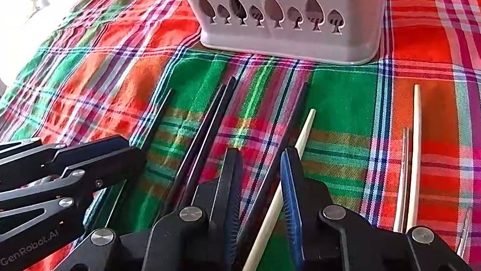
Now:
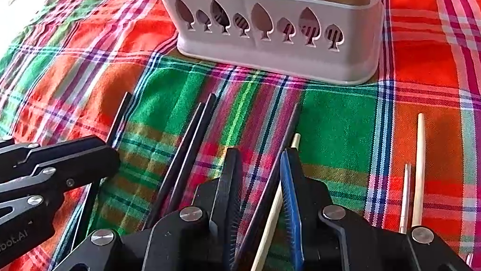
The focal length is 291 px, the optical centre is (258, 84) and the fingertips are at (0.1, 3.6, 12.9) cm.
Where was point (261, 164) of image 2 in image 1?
[276, 132]
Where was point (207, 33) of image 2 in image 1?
[227, 26]
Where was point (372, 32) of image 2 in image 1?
[371, 17]
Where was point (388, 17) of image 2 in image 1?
[388, 7]
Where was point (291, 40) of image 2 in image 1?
[300, 27]
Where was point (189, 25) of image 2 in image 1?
[211, 19]
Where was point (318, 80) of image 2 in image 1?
[325, 62]
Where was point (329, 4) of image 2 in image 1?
out of view
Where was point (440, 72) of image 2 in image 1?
[435, 50]
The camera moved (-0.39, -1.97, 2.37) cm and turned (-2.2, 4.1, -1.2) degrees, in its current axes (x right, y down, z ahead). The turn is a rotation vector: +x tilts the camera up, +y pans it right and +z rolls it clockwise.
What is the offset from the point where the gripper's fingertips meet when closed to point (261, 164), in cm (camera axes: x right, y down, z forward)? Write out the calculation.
Match in image 1: (276, 132)
Lens distortion: small
Corrected for the turn = (276, 132) rotated by (2.2, -4.1, 1.2) degrees = (254, 121)
Shift in y = 121 - 164 = -43 px
Pixels from centre = 121 - 84 = 37 px
Depth = (focal length * move down - pixels from centre * move ahead) / shift = (291 * (-1.97) - 37 * 2.37) / (-43) = (-573.27 - 87.69) / (-43) = -660.96 / (-43) = 15.4 cm
Right of the camera = (x - centre x) * depth / focal length = (261 - 258) * 15.4 / 291 = 0.2 cm
Down from the camera = (y - centre y) * depth / focal length = (164 - 84) * 15.4 / 291 = 4.2 cm
From the fingertips = (right, down, depth) - fingertips = (0.2, 4.2, 15.4) - (0.1, 3.6, 12.9) = (0.1, 0.6, 2.5) cm
Is that point where the fingertips would close? no
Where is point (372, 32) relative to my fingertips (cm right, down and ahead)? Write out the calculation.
Match in image 1: (371, 17)
Lens distortion: too large to triangulate
Depth: about 15.1 cm
Right of the camera: about 6.3 cm
Down from the camera: about -2.9 cm
From the fingertips = (right, down, depth) - fingertips = (6.3, -2.9, 15.1) - (0.1, 3.6, 12.9) = (6.2, -6.5, 2.2) cm
Is that point where the fingertips would close? no
